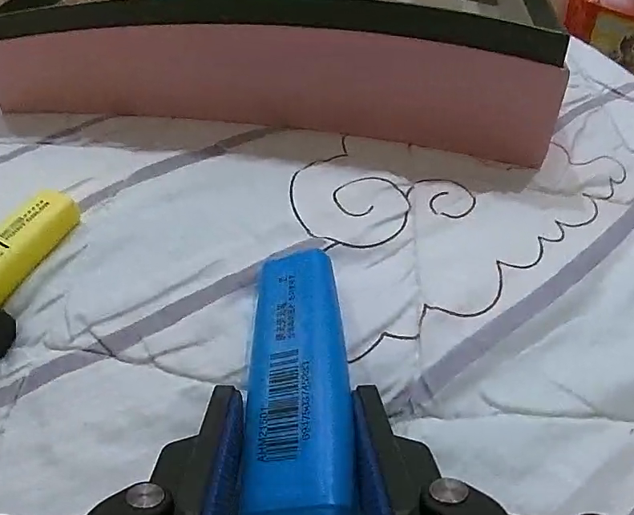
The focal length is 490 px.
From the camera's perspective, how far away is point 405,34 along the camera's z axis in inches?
6.42

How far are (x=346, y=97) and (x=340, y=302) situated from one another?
89mm

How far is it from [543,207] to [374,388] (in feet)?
0.34

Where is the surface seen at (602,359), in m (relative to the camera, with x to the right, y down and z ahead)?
(0.083, 0.028, 0.125)

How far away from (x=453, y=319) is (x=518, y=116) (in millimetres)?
90

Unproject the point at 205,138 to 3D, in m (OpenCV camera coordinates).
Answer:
(-0.046, -0.050, 0.198)

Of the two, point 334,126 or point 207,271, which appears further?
point 334,126

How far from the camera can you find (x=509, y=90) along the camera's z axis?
0.549 feet

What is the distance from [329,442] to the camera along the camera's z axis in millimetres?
97

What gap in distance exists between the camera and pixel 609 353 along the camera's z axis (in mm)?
125

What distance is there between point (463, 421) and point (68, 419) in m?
0.10

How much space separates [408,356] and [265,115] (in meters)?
0.12

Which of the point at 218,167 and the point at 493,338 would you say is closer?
the point at 493,338

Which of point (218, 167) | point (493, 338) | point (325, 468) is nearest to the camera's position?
point (325, 468)

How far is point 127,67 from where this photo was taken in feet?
0.65

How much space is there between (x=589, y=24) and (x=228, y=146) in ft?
3.60

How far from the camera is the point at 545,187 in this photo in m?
0.18

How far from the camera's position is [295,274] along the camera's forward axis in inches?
5.38

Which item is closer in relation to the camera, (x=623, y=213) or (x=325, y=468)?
(x=325, y=468)

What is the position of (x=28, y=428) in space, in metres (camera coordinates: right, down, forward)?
(-0.077, 0.046, 0.111)

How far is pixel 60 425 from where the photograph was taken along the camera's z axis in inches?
4.43

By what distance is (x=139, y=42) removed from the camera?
0.19m

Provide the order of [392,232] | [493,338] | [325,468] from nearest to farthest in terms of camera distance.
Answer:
[325,468]
[493,338]
[392,232]
